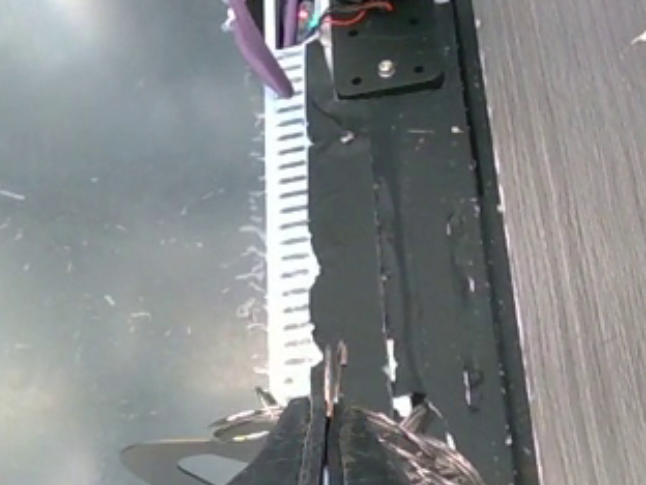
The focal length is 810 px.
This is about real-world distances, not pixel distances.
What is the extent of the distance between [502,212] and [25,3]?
1.377 feet

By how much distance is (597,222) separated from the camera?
44.7 cm

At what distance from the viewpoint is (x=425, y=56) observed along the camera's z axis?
1.708 feet

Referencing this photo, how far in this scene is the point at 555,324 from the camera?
1.396ft

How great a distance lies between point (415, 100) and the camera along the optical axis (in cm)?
51.7

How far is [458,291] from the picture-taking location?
17.62 inches

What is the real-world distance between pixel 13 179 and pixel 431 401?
333 millimetres

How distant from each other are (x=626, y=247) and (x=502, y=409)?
113 mm

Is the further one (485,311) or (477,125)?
(477,125)

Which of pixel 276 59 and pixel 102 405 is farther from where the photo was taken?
pixel 276 59

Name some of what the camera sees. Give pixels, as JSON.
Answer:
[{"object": "keyring", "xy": [437, 469]}]

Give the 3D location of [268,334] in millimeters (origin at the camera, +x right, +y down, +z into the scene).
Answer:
(-31, 53, 463)

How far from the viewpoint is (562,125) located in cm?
48.3

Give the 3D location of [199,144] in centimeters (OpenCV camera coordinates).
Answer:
(-8.0, -6.3, 54.4)

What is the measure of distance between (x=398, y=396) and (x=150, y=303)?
0.165 m

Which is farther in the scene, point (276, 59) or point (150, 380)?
point (276, 59)

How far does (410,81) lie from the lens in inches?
20.28

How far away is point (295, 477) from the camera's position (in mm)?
101
